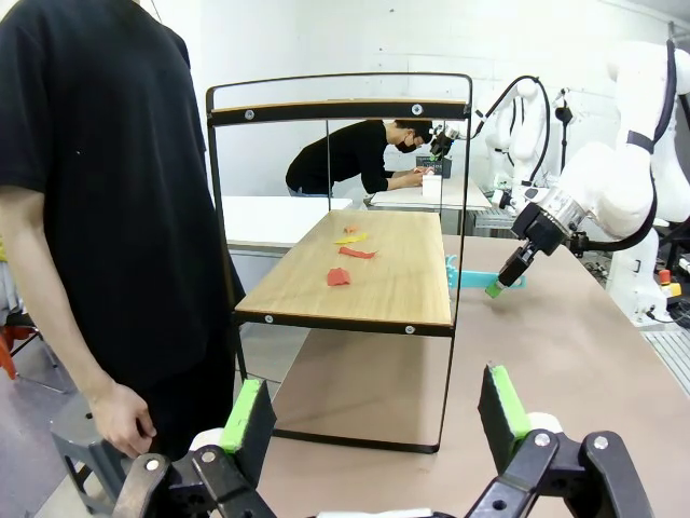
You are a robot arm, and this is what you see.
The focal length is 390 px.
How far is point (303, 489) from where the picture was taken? roughly 0.336 m
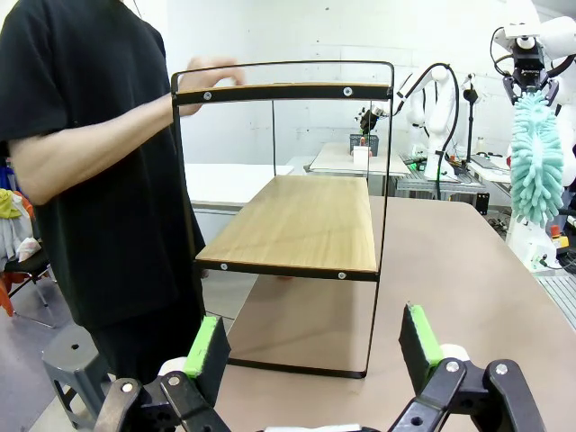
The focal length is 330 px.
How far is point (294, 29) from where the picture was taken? roughly 3.085 m
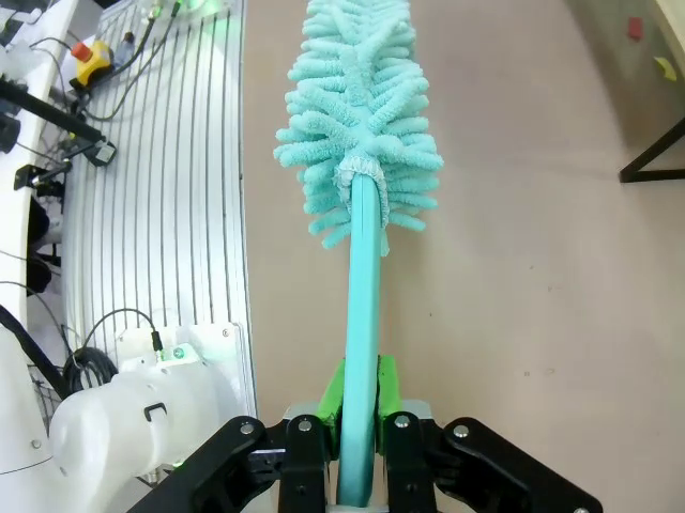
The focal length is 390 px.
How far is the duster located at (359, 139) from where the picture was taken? roughly 0.144 m
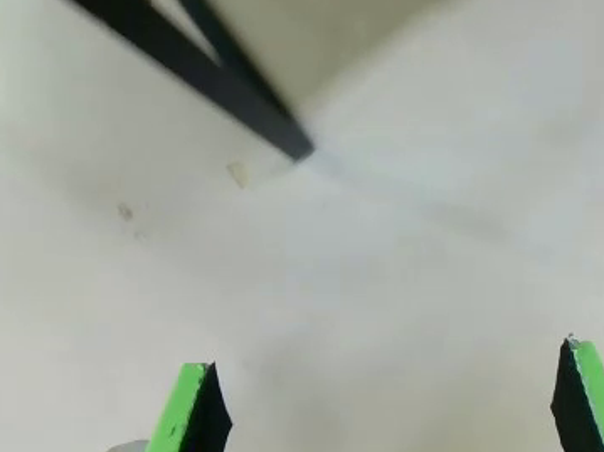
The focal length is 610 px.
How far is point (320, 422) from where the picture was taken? roughly 0.258 m
